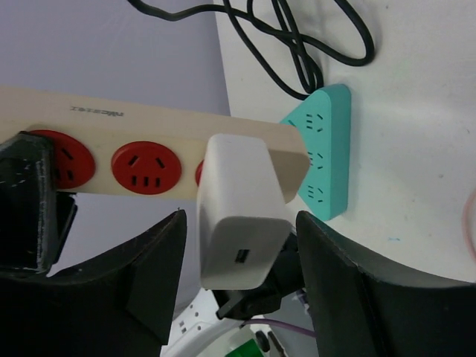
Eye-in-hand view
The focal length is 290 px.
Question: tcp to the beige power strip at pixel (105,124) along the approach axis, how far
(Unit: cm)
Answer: around 2.8cm

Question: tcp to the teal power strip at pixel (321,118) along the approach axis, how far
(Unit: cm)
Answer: around 15.4cm

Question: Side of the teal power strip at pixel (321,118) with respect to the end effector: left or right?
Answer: right

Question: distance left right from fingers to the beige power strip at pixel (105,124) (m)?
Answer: 0.065m left

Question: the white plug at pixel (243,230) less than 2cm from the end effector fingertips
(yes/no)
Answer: no

